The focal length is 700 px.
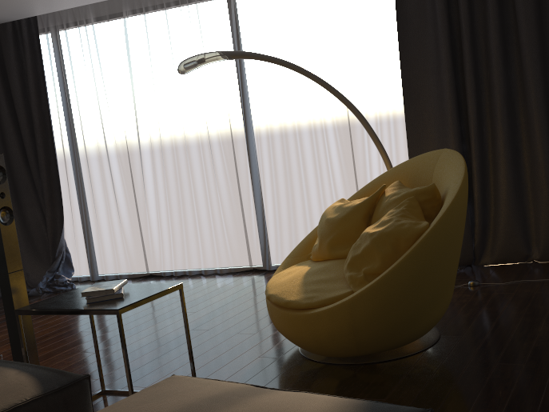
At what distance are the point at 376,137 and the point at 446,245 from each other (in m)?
1.64

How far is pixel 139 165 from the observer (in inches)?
266

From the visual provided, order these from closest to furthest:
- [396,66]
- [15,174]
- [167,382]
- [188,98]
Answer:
1. [167,382]
2. [396,66]
3. [188,98]
4. [15,174]

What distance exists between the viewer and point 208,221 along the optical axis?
6540 millimetres

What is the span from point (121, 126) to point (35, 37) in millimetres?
1159

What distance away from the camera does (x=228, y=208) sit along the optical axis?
21.0 ft

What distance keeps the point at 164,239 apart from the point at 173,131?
102 centimetres

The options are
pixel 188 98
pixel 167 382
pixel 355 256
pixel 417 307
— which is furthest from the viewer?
pixel 188 98

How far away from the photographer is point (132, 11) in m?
6.54

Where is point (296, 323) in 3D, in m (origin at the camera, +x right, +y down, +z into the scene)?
(0.11, 0.57, 3.43)

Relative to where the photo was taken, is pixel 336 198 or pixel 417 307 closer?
pixel 417 307

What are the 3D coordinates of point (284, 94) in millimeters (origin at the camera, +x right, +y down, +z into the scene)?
(93, -955, 6061)

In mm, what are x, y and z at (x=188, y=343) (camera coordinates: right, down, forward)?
(-408, 653, 3376)

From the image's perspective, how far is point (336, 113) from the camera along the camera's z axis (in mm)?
5879

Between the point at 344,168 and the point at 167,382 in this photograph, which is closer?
the point at 167,382

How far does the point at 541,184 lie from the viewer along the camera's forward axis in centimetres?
501

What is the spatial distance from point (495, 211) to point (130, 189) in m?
3.42

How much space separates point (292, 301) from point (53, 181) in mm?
4192

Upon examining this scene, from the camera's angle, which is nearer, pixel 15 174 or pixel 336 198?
pixel 336 198

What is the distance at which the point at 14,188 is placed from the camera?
713 cm

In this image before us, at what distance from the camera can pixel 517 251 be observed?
206 inches

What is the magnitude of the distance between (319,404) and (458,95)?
3.70m

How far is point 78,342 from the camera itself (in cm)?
478
